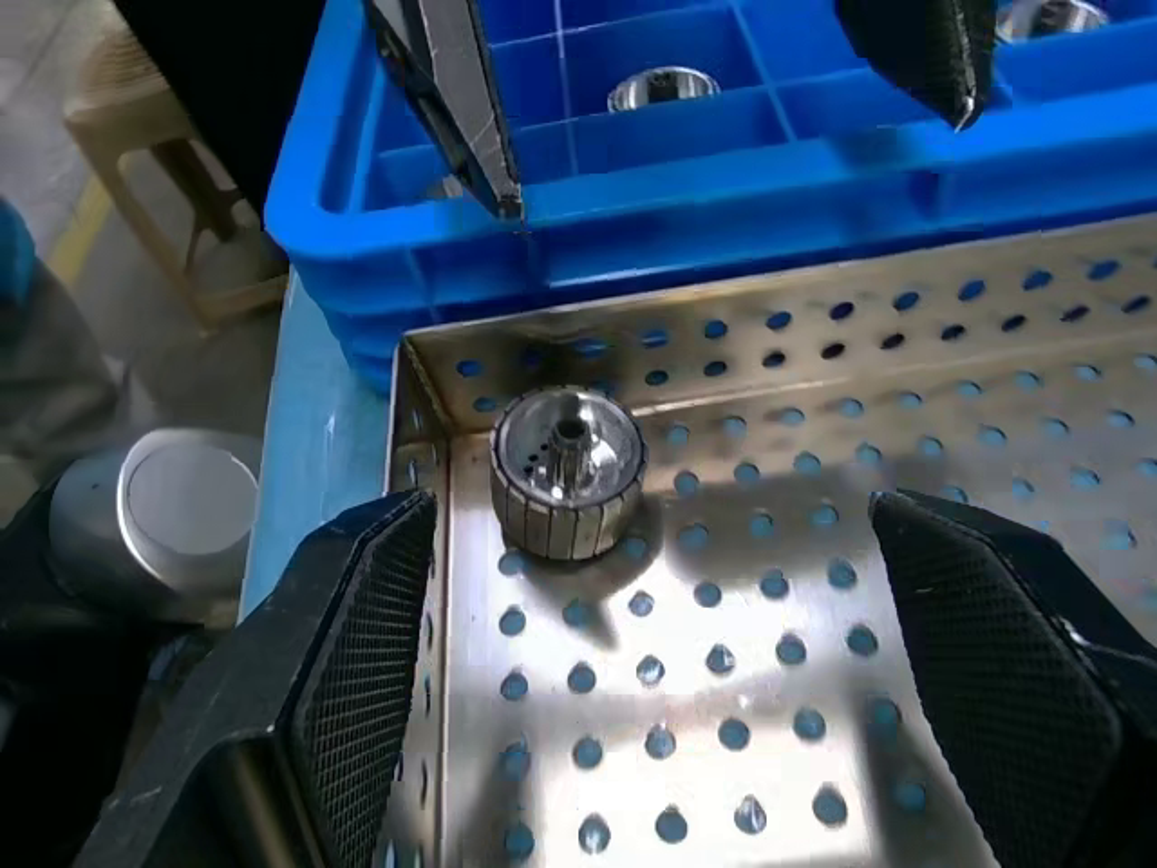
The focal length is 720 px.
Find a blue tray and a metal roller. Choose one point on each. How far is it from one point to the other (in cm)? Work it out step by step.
Blue tray: pixel (808, 163), depth ≈ 14.7 cm
Metal roller: pixel (568, 451), depth ≈ 15.1 cm
Gap in the image plane ≈ 7.8 cm
Depth gap = 15.1 - 14.7 = 0.4 cm
Straight-line distance = √(gap in the image plane² + depth gap²) = √(7.8² + 0.4²) = 7.8 cm
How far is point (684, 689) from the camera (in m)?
0.14
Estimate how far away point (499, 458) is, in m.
0.15
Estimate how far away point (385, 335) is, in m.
0.17
